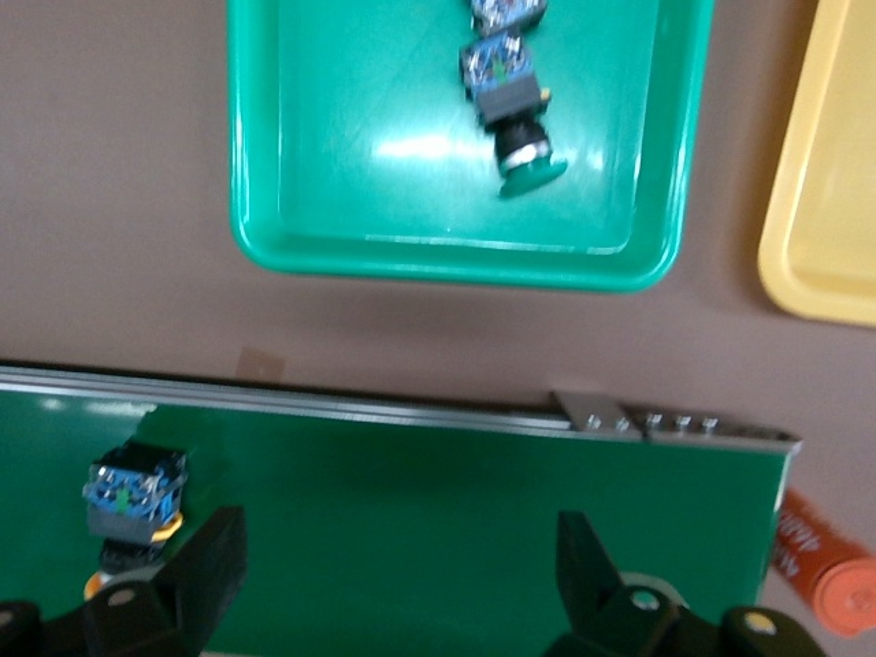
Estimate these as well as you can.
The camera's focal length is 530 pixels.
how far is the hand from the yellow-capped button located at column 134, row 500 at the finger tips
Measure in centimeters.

approx. 17.1 cm

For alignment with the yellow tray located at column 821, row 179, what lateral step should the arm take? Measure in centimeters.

right: 23.0 cm

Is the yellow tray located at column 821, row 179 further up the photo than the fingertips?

yes

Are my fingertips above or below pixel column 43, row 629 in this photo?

above

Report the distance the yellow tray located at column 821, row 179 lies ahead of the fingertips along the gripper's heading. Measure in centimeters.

approx. 15.0 cm

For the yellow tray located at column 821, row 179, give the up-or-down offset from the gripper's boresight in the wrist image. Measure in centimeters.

up: 12.9 cm

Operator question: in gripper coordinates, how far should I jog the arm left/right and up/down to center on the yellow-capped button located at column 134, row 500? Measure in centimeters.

left: 13.9 cm, down: 3.4 cm

